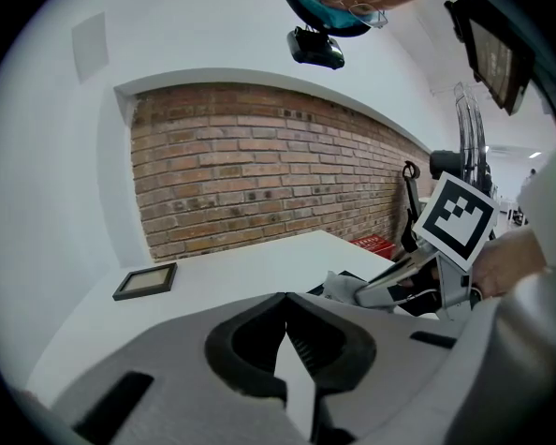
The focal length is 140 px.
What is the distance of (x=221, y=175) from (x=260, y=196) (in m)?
0.198

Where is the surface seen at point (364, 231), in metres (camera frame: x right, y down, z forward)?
(0.686, 0.073, 1.008)

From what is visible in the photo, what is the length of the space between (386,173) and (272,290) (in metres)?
1.332

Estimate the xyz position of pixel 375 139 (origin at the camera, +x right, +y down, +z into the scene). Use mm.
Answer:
(771, -670, 887)

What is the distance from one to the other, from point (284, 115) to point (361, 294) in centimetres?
78.6

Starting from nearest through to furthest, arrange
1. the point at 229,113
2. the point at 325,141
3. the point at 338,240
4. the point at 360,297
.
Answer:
the point at 360,297
the point at 338,240
the point at 229,113
the point at 325,141

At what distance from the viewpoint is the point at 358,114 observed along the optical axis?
0.781m

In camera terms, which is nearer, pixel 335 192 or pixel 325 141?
pixel 325 141

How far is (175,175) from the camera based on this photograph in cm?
50.0

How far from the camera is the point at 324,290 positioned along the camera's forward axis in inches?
7.48

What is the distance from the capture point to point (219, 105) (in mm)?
499

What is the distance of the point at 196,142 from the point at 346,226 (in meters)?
0.986

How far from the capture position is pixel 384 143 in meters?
0.936

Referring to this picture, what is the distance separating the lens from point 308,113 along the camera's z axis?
25.81 inches

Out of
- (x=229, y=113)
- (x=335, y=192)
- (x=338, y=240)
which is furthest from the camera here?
(x=335, y=192)

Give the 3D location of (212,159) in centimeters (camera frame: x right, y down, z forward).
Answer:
(-27.8, -26.7, 54.6)

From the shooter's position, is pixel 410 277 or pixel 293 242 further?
pixel 293 242

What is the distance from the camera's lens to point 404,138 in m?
1.073

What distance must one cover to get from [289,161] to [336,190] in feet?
1.159

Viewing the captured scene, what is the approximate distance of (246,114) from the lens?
1.811ft

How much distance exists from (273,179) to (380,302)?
62.8 cm

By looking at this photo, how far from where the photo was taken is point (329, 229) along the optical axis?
2.802 ft

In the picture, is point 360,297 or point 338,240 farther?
point 338,240
